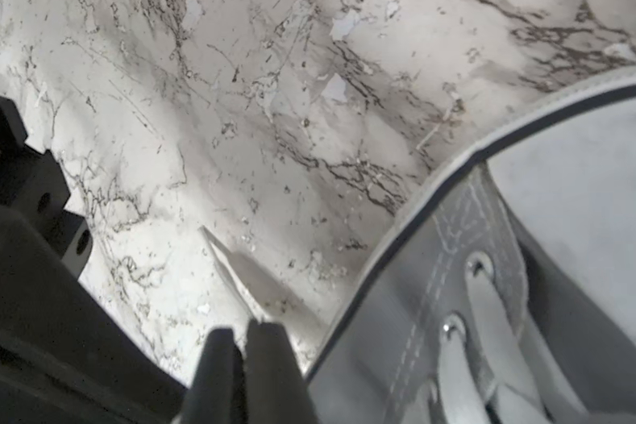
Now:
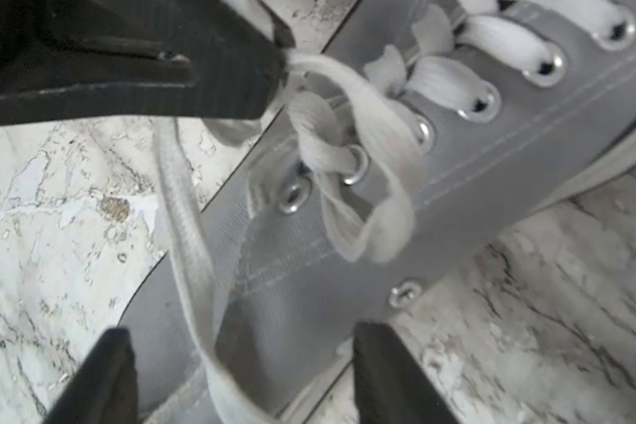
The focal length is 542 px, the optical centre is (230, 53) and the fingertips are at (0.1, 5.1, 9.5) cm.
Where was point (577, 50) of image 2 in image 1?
out of view
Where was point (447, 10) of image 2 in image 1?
[435, 423]
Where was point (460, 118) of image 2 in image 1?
out of view
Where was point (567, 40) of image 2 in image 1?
out of view
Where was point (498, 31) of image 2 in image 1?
out of view
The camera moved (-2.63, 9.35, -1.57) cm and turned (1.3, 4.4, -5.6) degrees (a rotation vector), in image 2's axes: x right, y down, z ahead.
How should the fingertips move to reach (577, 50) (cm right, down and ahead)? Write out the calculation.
Same point in image 1: out of view, so can't triangulate
Estimated depth ~ 12.2 cm
Right of the camera = (x - centre x) * depth / focal length = (577 - 230) * 12.2 / 542 = 7.8 cm
Down from the camera = (y - centre y) * depth / focal length = (50 - 53) * 12.2 / 542 = -0.1 cm
From the fingertips = (right, down, depth) - fingertips = (7.8, -0.1, 12.2) - (0.1, 5.1, 9.5) = (7.7, -5.2, 2.7) cm
If I closed now, would that point be between the fingertips? no
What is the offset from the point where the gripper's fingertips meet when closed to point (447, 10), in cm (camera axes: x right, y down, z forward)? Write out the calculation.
Same point in image 1: (435, 423)
Lens distortion: small
Without the rotation = (435, 423) rotated by (-1.3, -4.4, 5.6) degrees = (355, 449)
Parallax in y = 449 - 10 = 439 px
Pixels from centre = 449 - 53 = 396 px
Depth = (focal length * move down - pixels from centre * move ahead) / parallax = (542 * 9.35 - 396 * (-1.57)) / 439 = (5067.7 - (-621.72)) / 439 = 5689.42 / 439 = 13.0 cm
Right of the camera = (x - centre x) * depth / focal length = (447 - 230) * 13.0 / 542 = 5.2 cm
Down from the camera = (y - centre y) * depth / focal length = (10 - 53) * 13.0 / 542 = -1.0 cm
From the fingertips = (right, down, depth) - fingertips = (5.2, -1.0, 13.0) - (0.1, 5.1, 9.5) = (5.1, -6.1, 3.5) cm
If I closed now, would that point be between the fingertips? no
